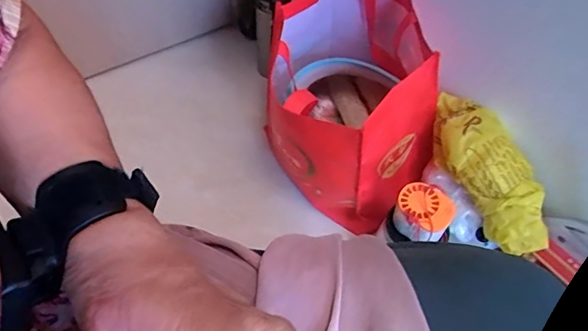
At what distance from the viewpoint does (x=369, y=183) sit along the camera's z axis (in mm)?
667

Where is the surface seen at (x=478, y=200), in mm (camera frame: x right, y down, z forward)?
(239, 45, 623)

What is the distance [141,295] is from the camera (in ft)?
0.645

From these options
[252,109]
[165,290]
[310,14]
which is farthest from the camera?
[252,109]

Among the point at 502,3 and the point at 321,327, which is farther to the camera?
the point at 502,3

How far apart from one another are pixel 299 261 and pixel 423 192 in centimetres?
36.3

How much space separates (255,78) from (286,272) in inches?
31.20

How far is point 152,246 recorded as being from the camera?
221 millimetres

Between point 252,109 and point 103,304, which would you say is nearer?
point 103,304

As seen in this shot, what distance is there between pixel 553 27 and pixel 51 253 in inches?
26.16

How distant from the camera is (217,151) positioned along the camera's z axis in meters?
0.910

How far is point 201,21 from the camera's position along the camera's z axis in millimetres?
1128

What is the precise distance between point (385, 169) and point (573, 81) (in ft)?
1.023

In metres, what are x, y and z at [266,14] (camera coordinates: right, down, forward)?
(-0.054, -0.292, 0.932)

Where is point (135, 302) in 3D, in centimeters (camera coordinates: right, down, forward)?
(-6.4, 5.5, 19.4)

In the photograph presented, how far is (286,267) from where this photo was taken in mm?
278

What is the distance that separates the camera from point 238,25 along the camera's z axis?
1.117m

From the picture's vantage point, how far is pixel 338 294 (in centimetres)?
25.3

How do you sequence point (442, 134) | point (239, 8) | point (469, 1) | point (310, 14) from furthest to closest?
point (239, 8) → point (310, 14) → point (469, 1) → point (442, 134)

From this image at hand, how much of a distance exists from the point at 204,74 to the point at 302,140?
0.511 m

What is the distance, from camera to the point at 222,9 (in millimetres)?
1116

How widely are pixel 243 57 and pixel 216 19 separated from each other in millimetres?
141
